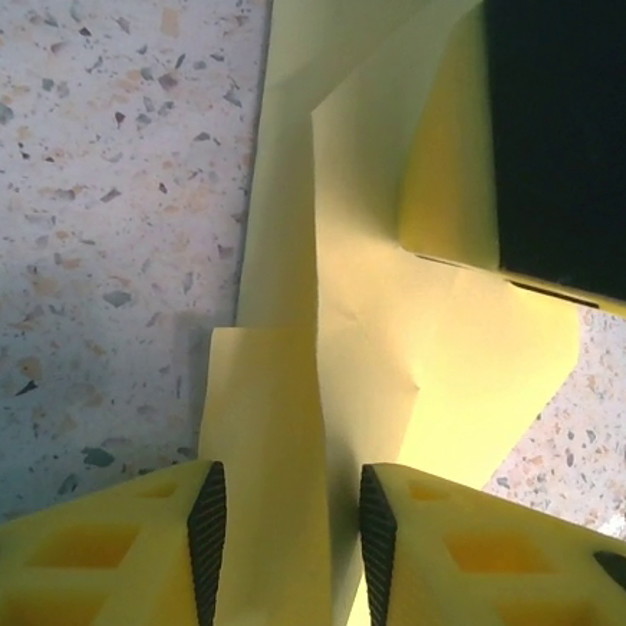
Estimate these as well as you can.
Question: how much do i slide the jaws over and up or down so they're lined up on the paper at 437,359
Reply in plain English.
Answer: The offset is 3.1 cm right and 0.3 cm up.

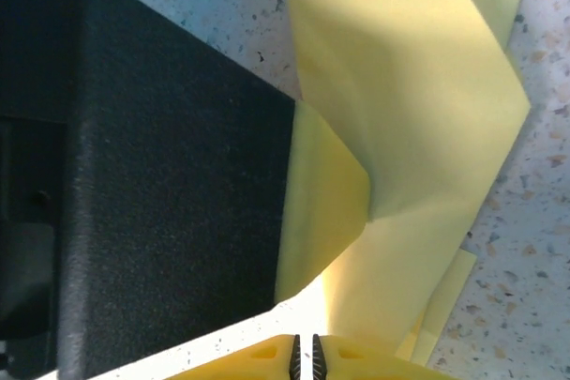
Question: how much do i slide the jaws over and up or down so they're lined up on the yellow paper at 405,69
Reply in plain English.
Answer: The offset is 2.4 cm right and 6.5 cm up.

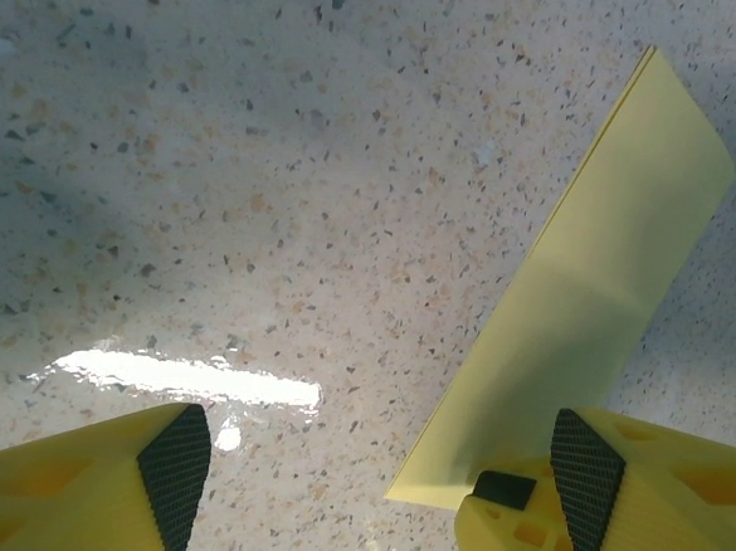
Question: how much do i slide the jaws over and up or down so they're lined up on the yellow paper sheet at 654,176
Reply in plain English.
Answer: The offset is 11.3 cm right and 0.8 cm up.

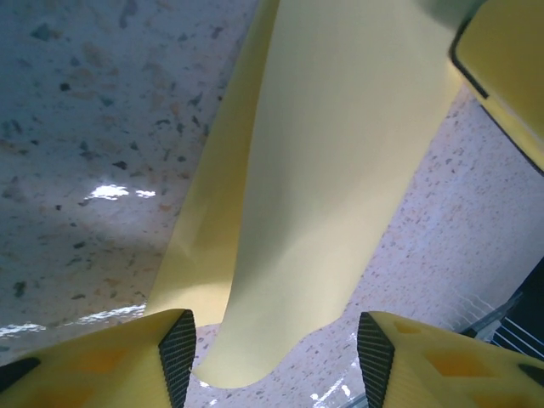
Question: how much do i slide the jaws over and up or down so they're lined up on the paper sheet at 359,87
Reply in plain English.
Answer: The offset is 2.4 cm right and 5.9 cm up.

